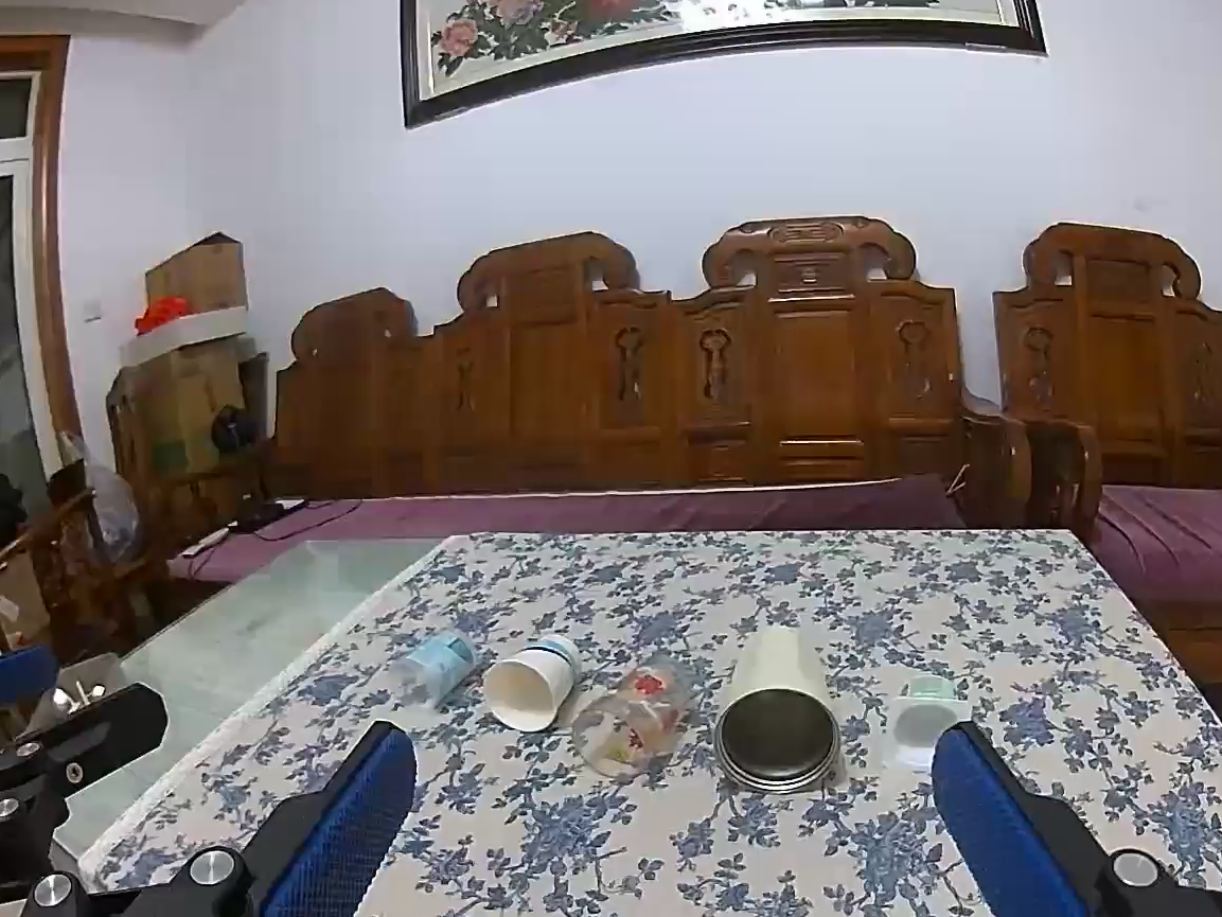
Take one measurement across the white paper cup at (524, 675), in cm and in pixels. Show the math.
Actual size ~ 6.6 cm
Edges: (499, 660), (565, 699)
Size in pixels = sqrt((565 - 499)**2 + (699 - 660)**2) = 77 px
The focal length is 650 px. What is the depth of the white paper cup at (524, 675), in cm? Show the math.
Distance = focal length * actual size / size in pixels = 650 * 6.6 / 77 = 55.7 cm
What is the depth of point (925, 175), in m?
1.337
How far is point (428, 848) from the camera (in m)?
0.420
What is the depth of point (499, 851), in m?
0.414
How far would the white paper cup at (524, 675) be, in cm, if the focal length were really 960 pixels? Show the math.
Distance = focal length * actual size / size in pixels = 960 * 6.6 / 77 = 82.3 cm
